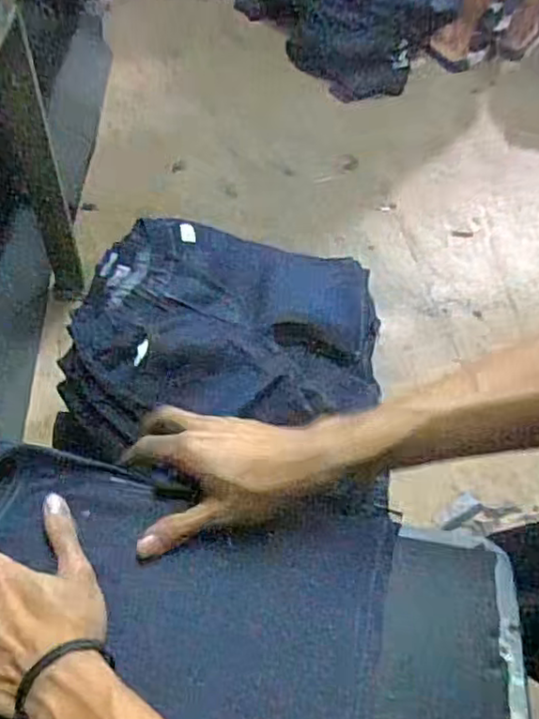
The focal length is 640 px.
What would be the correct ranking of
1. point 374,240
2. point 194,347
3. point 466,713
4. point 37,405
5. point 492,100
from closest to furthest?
point 466,713 < point 194,347 < point 37,405 < point 374,240 < point 492,100

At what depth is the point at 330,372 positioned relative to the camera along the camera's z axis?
43.35 inches

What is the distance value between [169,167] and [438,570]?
201.5 centimetres

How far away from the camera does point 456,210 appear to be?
2123mm

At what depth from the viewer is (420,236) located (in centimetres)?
206.3

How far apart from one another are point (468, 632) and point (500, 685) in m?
0.04

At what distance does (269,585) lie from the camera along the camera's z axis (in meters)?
0.47

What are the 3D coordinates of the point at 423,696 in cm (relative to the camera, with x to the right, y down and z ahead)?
(10.2, 22.9, 44.1)

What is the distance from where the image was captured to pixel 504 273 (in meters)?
2.03

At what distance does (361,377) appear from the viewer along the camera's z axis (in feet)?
3.72

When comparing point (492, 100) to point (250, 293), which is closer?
point (250, 293)

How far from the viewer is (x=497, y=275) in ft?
6.61

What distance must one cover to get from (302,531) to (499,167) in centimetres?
211.1

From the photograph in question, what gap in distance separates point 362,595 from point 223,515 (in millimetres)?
119

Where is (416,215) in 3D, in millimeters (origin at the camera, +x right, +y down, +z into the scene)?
(431, -430, 2099)

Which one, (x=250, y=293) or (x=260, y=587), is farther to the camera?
(x=250, y=293)

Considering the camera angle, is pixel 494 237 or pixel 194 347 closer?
pixel 194 347

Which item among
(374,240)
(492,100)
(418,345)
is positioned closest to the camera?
(418,345)

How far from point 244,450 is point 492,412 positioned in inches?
6.24

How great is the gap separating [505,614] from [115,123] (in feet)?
6.75

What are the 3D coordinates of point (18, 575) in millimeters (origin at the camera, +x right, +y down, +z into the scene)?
(-172, 150, 409)

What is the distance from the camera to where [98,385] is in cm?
102.3

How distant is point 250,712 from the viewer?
426 millimetres
